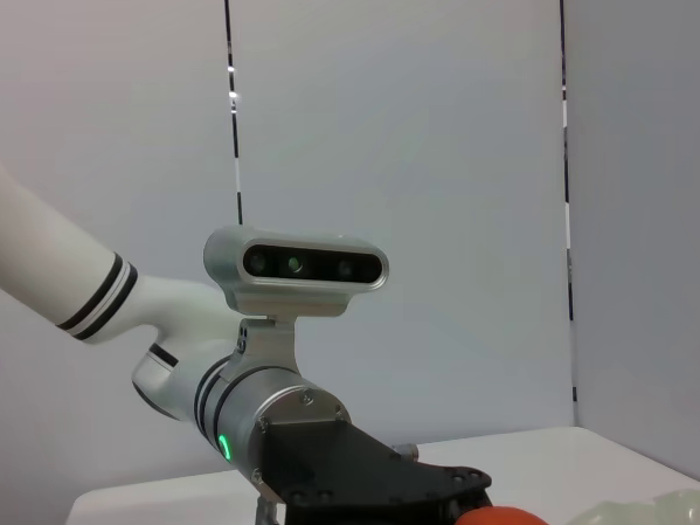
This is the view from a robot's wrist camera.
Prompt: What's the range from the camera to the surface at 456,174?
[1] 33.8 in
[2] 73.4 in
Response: [1]

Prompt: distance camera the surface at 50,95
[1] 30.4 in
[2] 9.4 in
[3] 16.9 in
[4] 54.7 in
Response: [1]

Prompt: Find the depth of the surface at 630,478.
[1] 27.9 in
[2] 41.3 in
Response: [1]

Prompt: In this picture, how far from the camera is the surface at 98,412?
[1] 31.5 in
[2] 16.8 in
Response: [1]

